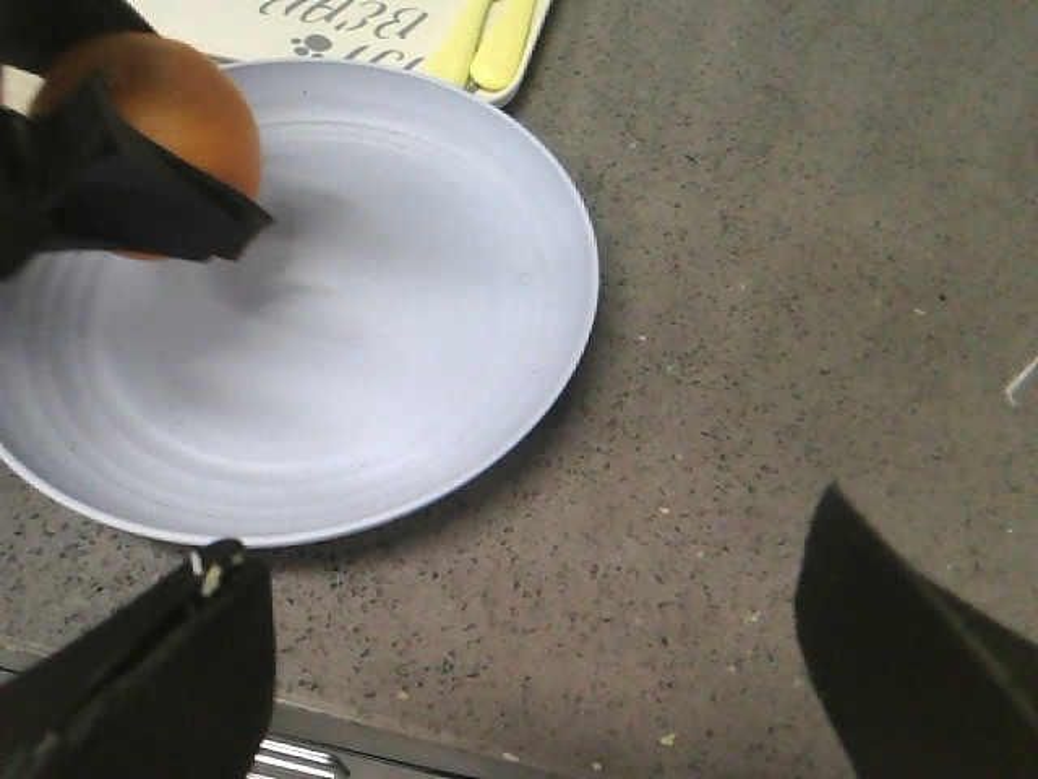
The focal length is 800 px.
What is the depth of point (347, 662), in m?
0.24
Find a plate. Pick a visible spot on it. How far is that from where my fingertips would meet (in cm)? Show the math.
Where the fingertips would meet: pixel (534, 590), depth ≈ 11.7 cm
Plate: pixel (294, 393), depth ≈ 29.0 cm
Ahead = object depth − fingertip depth = 29.0 − 11.7 = 17.3 cm
Right of the fingertips ≈ -8.2 cm
Down from the fingertips ≈ -2.4 cm
Distance = √(ahead² + right² + down²) = √(17.3² + (-8.2)² + (-2.4)²) = 19.3 cm
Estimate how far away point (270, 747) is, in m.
0.23
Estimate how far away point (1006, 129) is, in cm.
40.4
